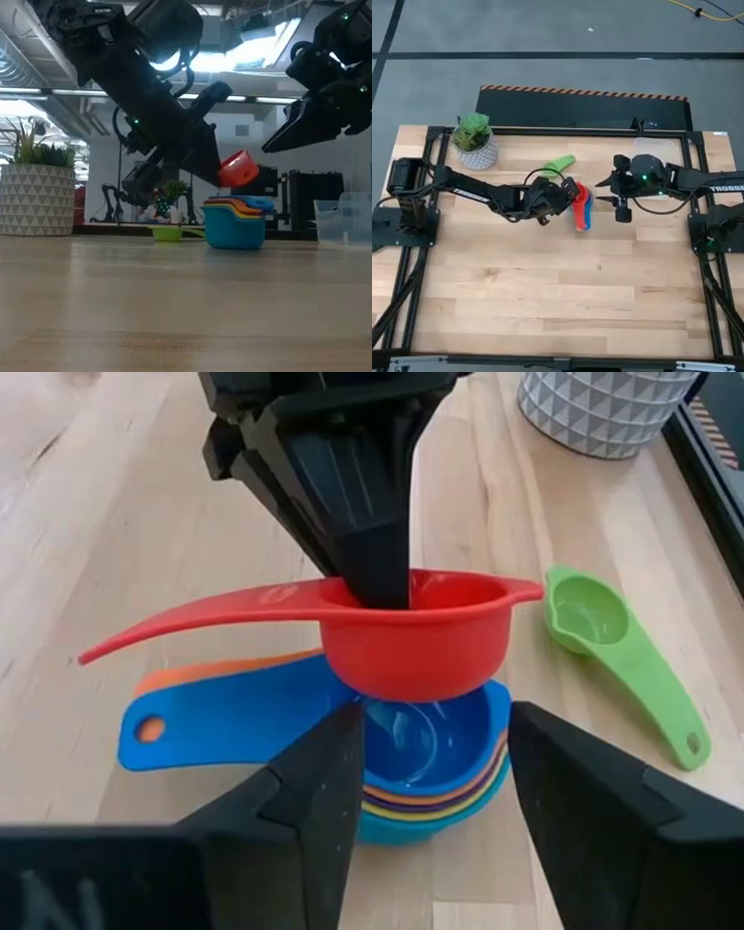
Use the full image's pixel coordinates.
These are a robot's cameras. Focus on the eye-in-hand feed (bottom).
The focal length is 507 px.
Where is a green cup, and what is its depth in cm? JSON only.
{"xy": [612, 650], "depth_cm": 28.1}
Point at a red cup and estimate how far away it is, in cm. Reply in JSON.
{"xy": [416, 637], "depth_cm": 12.0}
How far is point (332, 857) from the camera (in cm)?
7.8
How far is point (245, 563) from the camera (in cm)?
28.9
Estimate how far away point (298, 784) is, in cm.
7.0
